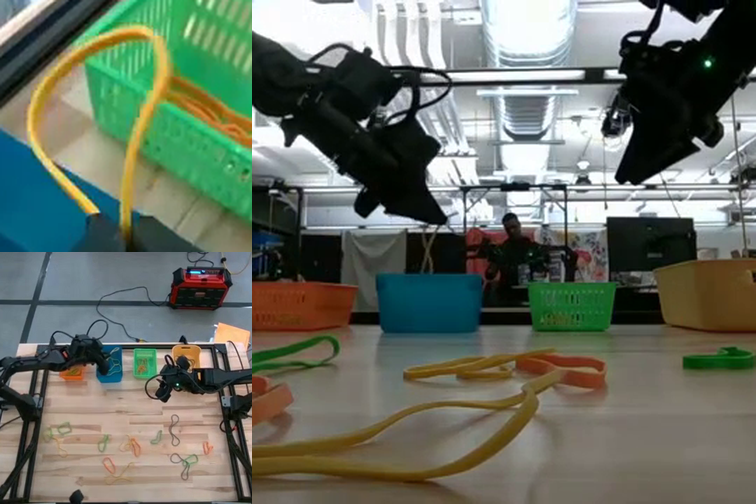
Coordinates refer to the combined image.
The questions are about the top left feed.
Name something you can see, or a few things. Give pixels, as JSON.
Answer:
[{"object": "thin yellow rubber band", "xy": [113, 111]}]

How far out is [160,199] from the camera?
0.282m

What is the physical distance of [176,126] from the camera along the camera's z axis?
0.251 m

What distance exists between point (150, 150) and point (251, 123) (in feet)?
0.214

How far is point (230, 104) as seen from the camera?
32.8 centimetres

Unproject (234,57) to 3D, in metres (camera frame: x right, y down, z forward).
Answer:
(0.063, -0.041, 0.336)

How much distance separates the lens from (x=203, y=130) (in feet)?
0.784

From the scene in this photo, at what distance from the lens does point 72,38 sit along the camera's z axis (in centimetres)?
33.6

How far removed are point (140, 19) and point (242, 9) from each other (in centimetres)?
6.1

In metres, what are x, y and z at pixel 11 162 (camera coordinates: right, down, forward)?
(-0.046, 0.014, 0.214)

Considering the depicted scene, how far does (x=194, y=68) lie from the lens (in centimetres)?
34.1

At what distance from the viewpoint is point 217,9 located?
0.327m

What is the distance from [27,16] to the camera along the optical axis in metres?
0.334
